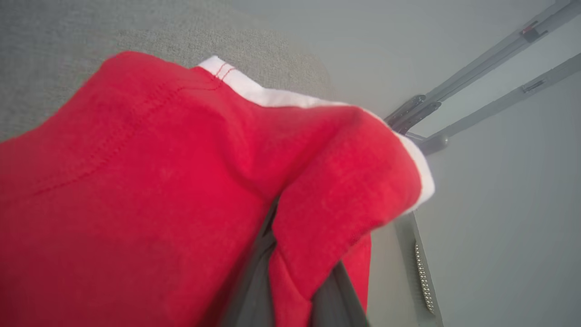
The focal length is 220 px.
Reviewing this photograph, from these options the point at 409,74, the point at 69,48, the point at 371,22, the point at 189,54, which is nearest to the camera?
the point at 69,48

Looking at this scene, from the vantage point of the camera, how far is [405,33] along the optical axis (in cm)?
51.2

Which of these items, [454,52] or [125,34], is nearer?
[125,34]

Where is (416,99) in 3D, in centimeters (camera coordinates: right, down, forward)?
(39.2, -25.2, 68.8)

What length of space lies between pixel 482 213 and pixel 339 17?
22.41 inches

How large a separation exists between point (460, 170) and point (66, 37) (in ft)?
2.504

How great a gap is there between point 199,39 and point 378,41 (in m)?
0.471

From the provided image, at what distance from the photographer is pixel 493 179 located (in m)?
0.526

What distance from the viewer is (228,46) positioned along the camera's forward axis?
24.4cm

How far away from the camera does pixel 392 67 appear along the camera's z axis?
1.951 feet

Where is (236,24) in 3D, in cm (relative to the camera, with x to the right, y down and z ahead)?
(-6.5, -19.2, 27.1)

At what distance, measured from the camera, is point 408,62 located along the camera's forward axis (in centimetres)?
58.1

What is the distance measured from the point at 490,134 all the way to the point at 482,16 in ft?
0.888

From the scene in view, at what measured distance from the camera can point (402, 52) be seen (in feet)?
1.816

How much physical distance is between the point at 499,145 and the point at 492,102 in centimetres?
11.5

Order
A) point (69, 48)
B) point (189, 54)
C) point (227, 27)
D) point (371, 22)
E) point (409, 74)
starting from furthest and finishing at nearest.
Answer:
point (409, 74)
point (371, 22)
point (227, 27)
point (189, 54)
point (69, 48)

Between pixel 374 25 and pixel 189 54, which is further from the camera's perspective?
pixel 374 25

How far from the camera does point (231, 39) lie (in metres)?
0.252

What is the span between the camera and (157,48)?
19.9 centimetres

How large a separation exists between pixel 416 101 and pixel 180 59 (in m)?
0.706

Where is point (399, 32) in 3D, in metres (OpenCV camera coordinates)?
(0.255, -0.345, 0.509)

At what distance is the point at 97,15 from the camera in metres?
0.186

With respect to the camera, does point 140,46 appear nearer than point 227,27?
Yes
